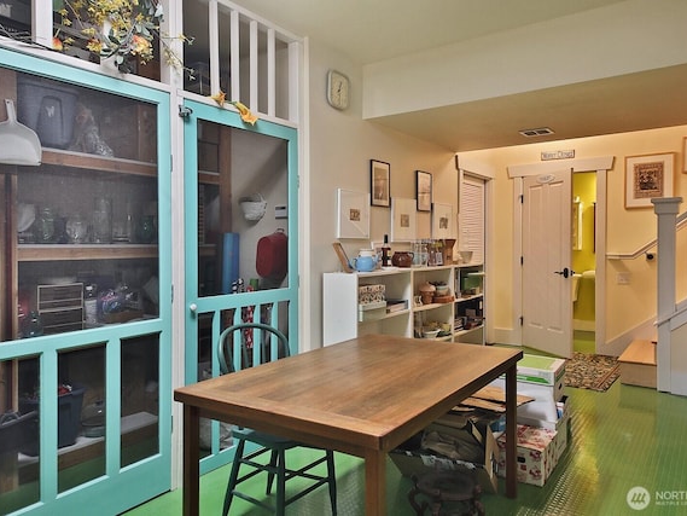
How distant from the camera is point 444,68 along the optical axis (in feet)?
11.9

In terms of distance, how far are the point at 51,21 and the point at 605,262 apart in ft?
18.2

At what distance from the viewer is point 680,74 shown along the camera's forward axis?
2.97 meters

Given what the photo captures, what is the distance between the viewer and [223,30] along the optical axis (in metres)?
3.20

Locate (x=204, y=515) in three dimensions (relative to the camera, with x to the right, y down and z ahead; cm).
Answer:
(-65, 120, 235)

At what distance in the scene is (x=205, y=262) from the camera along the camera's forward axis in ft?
9.17

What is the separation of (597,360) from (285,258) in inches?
154

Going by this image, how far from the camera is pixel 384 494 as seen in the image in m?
1.35

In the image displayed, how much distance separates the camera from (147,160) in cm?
253

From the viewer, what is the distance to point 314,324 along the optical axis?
3.48 metres

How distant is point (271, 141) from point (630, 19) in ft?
7.48

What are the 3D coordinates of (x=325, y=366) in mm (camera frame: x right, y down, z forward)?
(-73, 442, 2033)

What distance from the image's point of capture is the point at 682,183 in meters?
5.12

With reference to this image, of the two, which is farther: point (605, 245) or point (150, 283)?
point (605, 245)

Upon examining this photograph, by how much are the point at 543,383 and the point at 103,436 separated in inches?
93.8

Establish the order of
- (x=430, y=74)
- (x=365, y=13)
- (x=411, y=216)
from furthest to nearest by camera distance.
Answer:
(x=411, y=216)
(x=430, y=74)
(x=365, y=13)

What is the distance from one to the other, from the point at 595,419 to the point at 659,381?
1.07m

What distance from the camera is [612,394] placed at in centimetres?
416

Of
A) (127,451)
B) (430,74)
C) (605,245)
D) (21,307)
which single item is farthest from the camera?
(605,245)

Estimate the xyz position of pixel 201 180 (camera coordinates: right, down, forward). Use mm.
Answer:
(-785, -426, 2767)

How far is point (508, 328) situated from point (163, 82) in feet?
16.5

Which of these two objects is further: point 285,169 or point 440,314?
point 440,314

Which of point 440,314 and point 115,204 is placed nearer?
point 115,204
